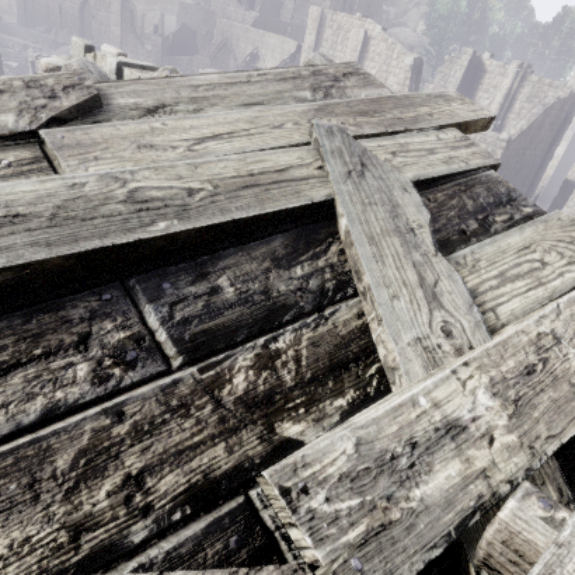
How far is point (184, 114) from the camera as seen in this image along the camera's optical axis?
10.8ft

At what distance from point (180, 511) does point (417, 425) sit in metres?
0.96

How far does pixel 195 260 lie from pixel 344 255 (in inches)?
33.2

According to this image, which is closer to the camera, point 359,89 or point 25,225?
point 25,225

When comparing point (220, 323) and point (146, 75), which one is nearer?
point (220, 323)

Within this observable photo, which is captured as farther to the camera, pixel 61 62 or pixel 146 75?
pixel 61 62

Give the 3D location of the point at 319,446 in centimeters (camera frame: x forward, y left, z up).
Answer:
(162, -12, -60)

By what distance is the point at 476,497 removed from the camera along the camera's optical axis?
1.59 meters

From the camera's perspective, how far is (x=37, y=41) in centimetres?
5359

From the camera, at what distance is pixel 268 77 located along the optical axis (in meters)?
3.95

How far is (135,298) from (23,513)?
39.3 inches

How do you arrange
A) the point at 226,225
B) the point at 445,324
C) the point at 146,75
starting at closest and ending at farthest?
the point at 445,324, the point at 226,225, the point at 146,75

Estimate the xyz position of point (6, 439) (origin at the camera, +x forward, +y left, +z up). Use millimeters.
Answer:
(1587, 1008, -550)

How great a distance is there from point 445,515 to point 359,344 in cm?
89

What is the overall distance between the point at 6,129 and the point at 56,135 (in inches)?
10.3

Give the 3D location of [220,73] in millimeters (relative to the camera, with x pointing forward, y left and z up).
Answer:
(3825, 526, 1684)

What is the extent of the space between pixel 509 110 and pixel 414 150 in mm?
42308

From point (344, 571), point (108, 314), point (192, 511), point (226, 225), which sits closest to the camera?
point (344, 571)

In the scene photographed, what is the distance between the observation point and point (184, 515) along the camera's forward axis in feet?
4.97

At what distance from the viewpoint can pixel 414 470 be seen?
1.63 meters

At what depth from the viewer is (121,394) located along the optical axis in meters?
1.78

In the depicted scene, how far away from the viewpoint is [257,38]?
45086 millimetres

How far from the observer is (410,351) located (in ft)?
6.82
